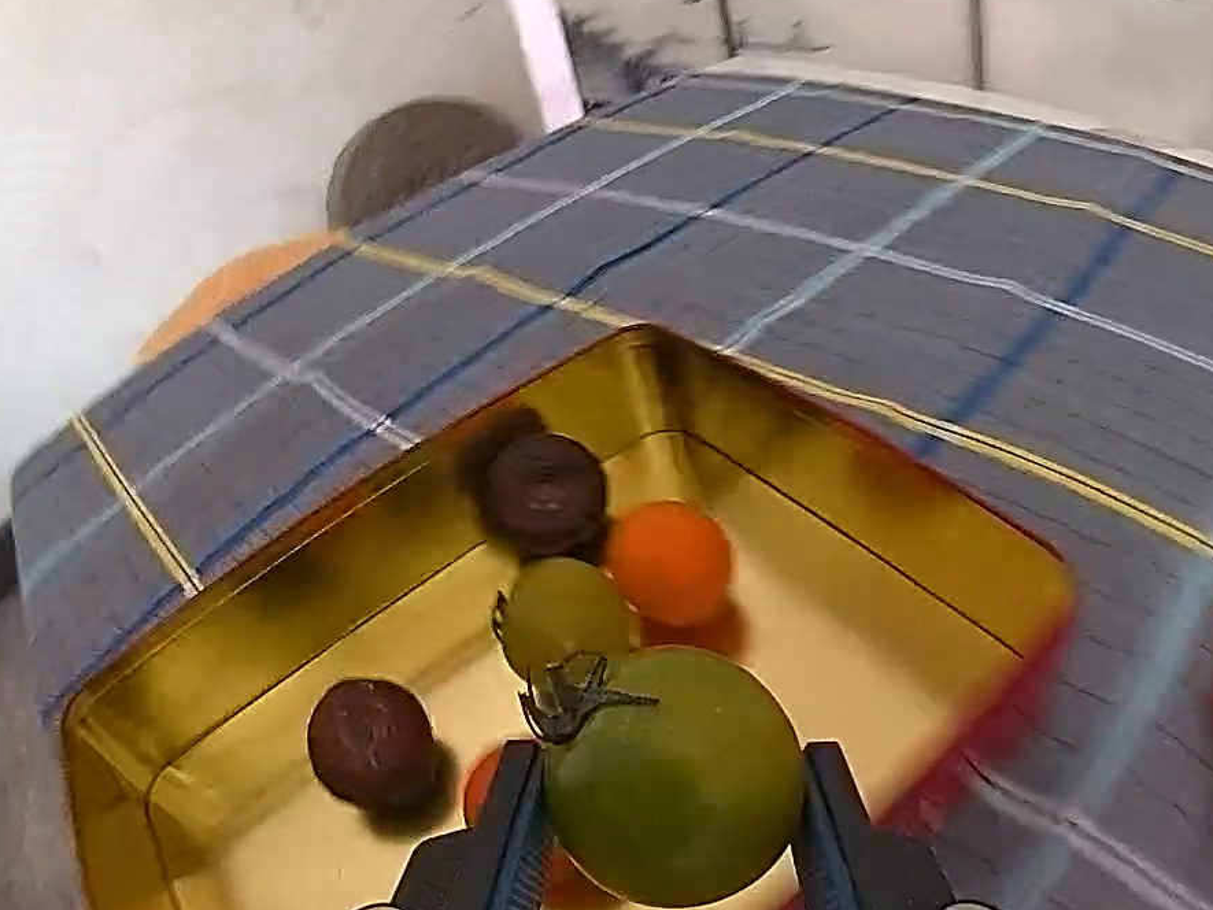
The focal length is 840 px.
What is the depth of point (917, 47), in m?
1.06
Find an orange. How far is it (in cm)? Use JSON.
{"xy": [669, 555], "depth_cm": 23.1}
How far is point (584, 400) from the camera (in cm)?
28.0
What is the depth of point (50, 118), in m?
1.06
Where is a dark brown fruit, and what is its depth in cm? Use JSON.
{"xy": [372, 747], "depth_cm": 21.1}
